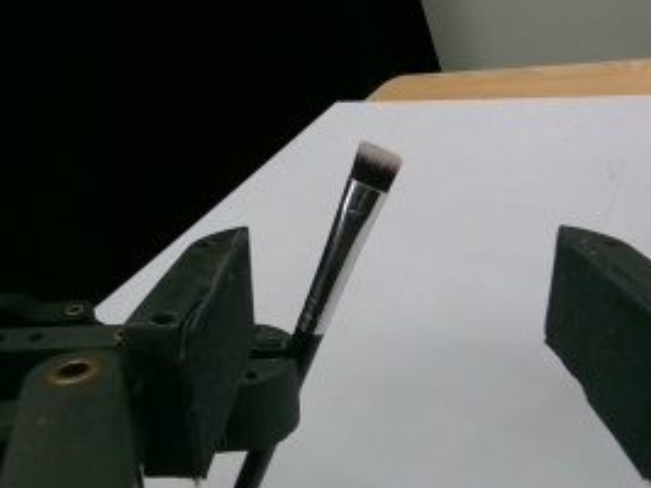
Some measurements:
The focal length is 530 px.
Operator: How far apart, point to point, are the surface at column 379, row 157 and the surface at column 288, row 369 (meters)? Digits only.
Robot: 0.056
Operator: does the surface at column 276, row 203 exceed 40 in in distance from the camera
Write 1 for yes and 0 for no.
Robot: 0
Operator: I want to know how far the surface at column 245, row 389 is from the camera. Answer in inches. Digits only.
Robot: 5.0
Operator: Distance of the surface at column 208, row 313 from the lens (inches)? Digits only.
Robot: 3.2
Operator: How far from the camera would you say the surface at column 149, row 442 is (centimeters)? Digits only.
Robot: 7.6
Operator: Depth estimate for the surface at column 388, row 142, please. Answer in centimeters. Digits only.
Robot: 49.2
